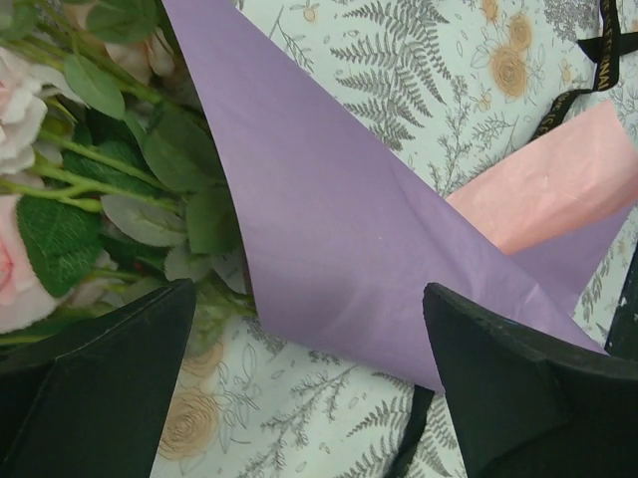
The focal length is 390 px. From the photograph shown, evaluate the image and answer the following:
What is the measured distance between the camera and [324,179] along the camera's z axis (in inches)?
6.67

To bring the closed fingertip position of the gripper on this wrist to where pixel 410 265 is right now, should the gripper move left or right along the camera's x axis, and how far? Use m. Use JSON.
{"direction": "right", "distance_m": 0.051}

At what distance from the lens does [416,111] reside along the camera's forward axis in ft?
0.953

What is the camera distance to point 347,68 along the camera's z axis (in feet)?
0.877

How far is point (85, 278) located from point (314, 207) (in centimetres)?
11.1

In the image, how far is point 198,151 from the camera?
20.1 cm

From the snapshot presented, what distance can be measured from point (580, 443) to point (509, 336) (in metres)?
0.029

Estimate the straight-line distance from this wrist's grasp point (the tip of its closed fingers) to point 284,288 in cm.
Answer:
1.7

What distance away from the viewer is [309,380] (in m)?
0.249

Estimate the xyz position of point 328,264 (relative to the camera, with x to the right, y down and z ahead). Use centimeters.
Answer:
(0.7, 0.9, 16.9)

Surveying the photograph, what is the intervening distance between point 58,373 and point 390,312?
149 millimetres

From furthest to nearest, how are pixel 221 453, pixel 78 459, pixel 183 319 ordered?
1. pixel 221 453
2. pixel 183 319
3. pixel 78 459

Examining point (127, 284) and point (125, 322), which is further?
point (127, 284)

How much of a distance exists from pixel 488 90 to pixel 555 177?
91 mm

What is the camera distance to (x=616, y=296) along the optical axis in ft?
1.265

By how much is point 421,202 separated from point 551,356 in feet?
0.497

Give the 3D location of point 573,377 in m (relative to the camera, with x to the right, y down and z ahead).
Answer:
(0.044, 0.023, 0.065)

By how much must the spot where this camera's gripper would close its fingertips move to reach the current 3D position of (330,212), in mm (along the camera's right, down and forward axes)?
(10, -31, 20)

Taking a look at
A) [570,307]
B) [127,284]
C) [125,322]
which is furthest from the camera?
[570,307]

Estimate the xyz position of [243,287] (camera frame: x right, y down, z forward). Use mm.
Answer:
(-40, 27, 234)

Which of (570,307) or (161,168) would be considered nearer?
(161,168)

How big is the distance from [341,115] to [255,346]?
0.141 m

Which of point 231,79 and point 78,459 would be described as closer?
point 78,459

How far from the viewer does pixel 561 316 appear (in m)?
0.279

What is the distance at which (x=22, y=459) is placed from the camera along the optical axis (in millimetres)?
66

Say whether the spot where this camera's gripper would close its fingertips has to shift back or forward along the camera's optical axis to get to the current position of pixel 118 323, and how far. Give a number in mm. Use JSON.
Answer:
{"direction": "back", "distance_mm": 51}

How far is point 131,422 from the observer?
99 mm
